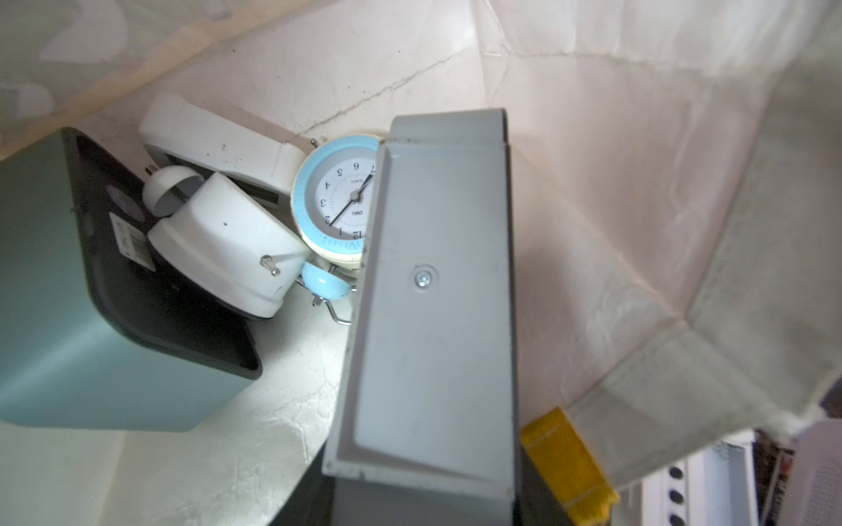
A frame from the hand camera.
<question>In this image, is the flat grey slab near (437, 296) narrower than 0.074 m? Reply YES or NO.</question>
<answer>YES.</answer>
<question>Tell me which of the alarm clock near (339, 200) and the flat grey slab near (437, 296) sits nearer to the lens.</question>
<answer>The flat grey slab.</answer>
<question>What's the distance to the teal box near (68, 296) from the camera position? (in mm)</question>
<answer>About 101 mm.</answer>
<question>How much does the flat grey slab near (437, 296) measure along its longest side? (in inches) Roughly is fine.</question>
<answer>About 4 in.</answer>
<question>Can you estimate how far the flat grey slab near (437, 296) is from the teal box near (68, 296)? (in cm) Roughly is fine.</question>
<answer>About 13 cm.</answer>
